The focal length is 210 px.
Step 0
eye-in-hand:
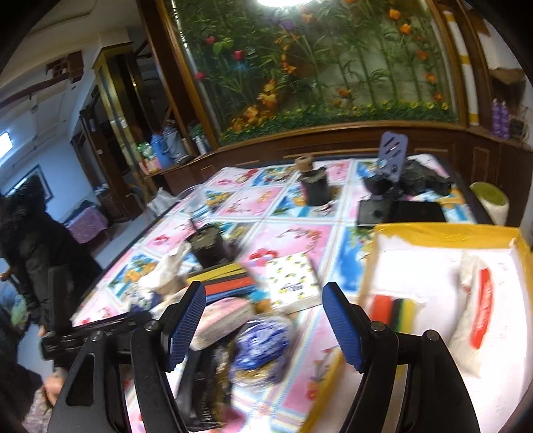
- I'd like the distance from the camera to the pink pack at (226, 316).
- 18.9 cm.
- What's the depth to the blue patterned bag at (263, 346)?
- 16.7 cm.
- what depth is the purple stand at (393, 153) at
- 27.6 cm.
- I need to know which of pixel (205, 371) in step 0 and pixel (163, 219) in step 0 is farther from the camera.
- Pixel (163, 219) in step 0.
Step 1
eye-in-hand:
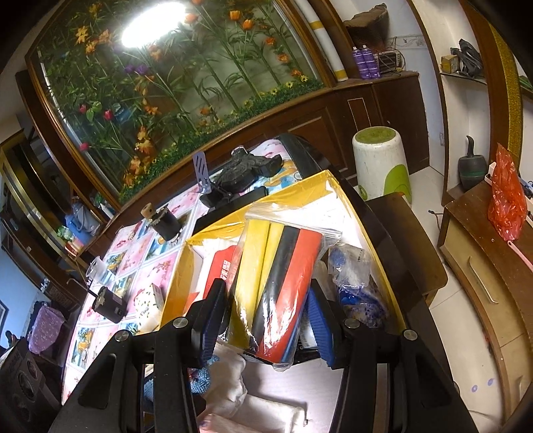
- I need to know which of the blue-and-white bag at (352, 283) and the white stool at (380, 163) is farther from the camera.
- The white stool.
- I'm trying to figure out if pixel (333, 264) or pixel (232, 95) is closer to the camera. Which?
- Pixel (333, 264).
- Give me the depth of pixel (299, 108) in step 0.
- 115.4 cm.
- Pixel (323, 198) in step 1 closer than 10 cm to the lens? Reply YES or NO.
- NO.
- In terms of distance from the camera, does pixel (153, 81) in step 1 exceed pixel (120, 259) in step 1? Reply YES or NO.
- YES.
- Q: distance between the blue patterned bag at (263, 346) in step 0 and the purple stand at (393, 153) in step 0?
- 34.0 cm.
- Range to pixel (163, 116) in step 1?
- 107.9 cm.
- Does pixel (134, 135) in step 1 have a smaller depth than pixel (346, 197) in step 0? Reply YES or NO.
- NO.
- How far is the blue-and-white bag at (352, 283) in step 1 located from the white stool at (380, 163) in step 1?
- 96.3 cm.
